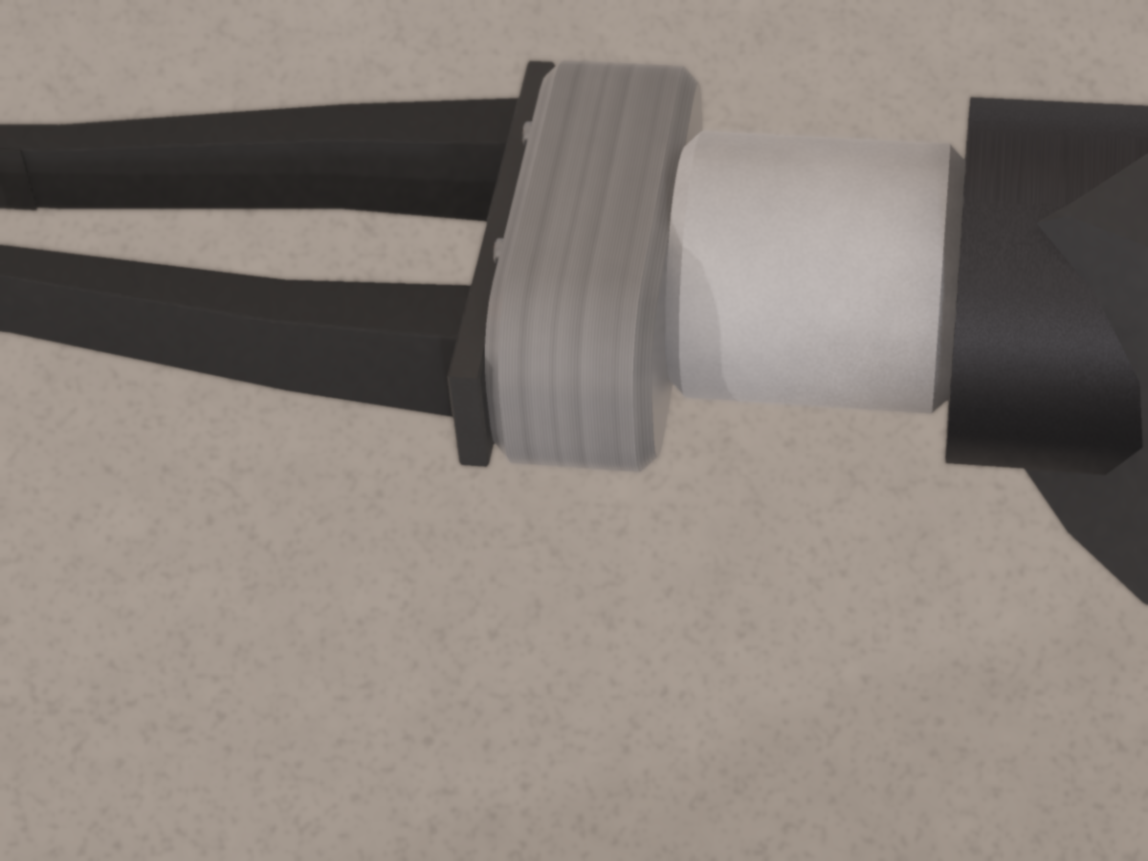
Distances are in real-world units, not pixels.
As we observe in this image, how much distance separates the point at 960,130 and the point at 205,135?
1648 millimetres

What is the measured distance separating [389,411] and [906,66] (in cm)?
55.7

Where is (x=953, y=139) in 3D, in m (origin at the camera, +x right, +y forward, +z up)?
(0.317, 2.088, 0.243)

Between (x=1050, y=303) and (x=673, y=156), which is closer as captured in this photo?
(x=1050, y=303)

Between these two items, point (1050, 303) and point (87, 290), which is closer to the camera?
point (1050, 303)

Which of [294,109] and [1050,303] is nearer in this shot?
[1050,303]

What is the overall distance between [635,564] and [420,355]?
1397 mm

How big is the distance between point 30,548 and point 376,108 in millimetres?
1413

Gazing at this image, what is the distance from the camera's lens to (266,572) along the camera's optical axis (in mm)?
1850

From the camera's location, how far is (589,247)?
17.97 inches

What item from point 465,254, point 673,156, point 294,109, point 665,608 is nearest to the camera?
point 673,156

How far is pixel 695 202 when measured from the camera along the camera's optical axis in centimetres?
46.0

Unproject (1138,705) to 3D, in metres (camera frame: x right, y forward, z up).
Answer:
(0.404, 1.786, -0.197)

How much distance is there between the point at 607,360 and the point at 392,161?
8.2 centimetres

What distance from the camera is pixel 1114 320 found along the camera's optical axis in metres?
0.44

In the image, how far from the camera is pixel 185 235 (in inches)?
79.96

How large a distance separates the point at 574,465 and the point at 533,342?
0.098ft

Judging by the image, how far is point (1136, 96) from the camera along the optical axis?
211.4 cm

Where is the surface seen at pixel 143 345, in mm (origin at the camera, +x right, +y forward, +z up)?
(-83, 482, 16)

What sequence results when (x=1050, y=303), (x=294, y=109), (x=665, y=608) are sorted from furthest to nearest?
(x=665, y=608) → (x=294, y=109) → (x=1050, y=303)

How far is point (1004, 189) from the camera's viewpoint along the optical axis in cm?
44.4

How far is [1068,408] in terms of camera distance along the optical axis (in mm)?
449

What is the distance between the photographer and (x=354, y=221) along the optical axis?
2.04 m
